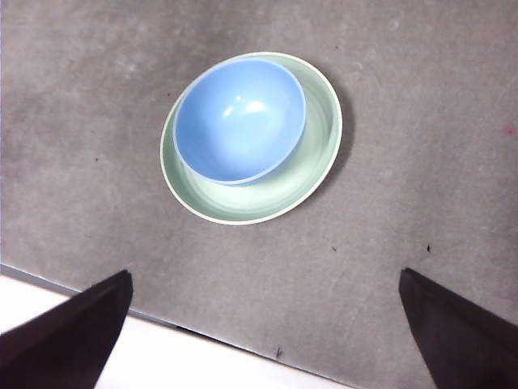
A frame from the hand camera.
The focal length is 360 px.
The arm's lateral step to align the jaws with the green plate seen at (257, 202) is 0.8 cm left.
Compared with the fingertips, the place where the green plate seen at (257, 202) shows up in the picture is higher.
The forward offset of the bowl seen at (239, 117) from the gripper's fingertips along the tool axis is 32.2 cm.
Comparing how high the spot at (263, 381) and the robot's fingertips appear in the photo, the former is lower.
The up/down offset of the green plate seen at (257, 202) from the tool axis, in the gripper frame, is 7.4 cm down.
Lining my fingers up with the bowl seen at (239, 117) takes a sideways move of 3.0 cm left.
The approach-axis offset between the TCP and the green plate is 24.6 cm.
